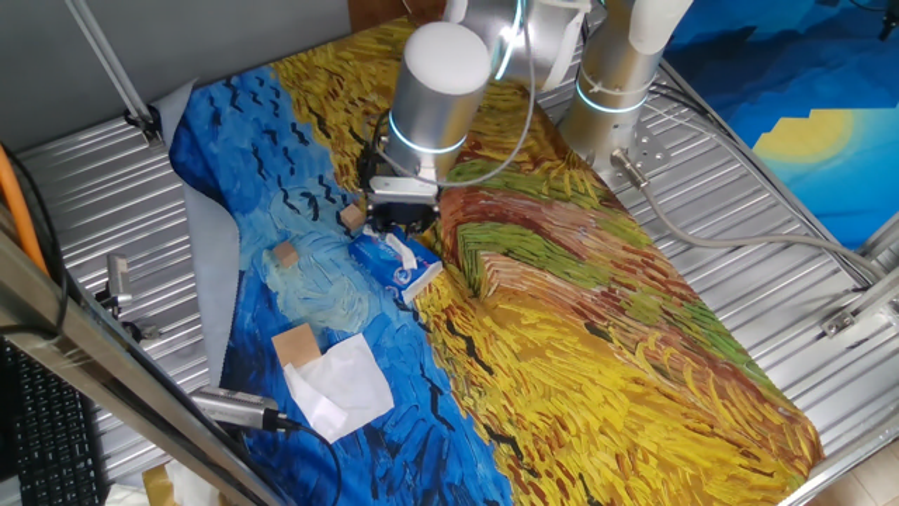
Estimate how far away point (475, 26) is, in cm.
67.0
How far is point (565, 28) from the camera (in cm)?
76.3
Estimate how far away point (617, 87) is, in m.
1.056
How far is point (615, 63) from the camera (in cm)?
101.8
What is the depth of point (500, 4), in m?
0.767
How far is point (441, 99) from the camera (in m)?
0.693
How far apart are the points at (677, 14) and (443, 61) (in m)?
0.476
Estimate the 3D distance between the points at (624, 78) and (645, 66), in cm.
3.6
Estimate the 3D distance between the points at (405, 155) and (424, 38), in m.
0.179
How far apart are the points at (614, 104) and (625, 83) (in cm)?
5.0
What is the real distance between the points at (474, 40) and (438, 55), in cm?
4.2
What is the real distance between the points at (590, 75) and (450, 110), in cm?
45.2
